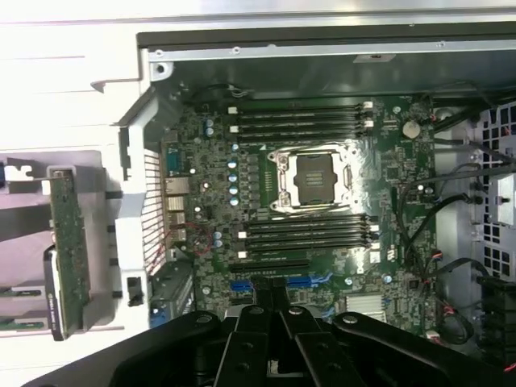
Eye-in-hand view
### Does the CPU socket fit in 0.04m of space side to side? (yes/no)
No

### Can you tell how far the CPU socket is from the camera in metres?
0.360

